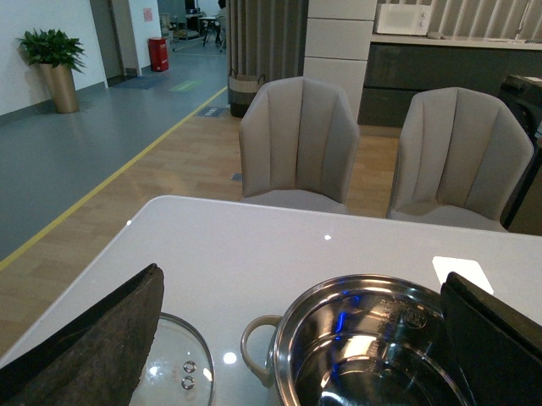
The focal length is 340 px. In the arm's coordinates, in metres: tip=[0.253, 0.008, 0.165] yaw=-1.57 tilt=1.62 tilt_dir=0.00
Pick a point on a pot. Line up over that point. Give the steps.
Pot: pixel (362, 340)
Where the gripper would land: below the image
Offset right in the image ≈ 0.115 m
Offset up in the image ≈ 0.219 m
Image right, in the arm's axes = (cos(yaw), sin(yaw)) = (cos(-1.57), sin(-1.57)) = (0.001, -1.000)
Image up, in the arm's axes = (-sin(yaw), cos(yaw)) = (1.000, 0.001)
Move = offset right × image right + offset up × image up = 0.115 × (0.001, -1.000) + 0.219 × (1.000, 0.001) = (0.219, -0.115) m
Goal = tip + move = (0.253, 0.008) + (0.219, -0.115) = (0.472, -0.107) m
Distance to move = √(0.219² + (-0.115)²) = 0.247 m
Lined up before the move (within 0.02 m)? 0.247 ≥ 0.02, so no
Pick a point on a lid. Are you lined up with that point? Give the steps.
Lid: pixel (178, 375)
Where the gripper would land: below the image
Offset right in the image ≈ -0.122 m
Offset up in the image ≈ 0.220 m
Image right, in the arm's axes = (cos(yaw), sin(yaw)) = (cos(-1.57), sin(-1.57)) = (0.001, -1.000)
Image up, in the arm's axes = (-sin(yaw), cos(yaw)) = (1.000, 0.001)
Move = offset right × image right + offset up × image up = -0.122 × (0.001, -1.000) + 0.220 × (1.000, 0.001) = (0.220, 0.122) m
Goal = tip + move = (0.253, 0.008) + (0.220, 0.122) = (0.473, 0.130) m
Distance to move = √(0.220² + 0.122²) = 0.252 m
Lined up (within 0.02 m)? 0.252 ≥ 0.02, so no
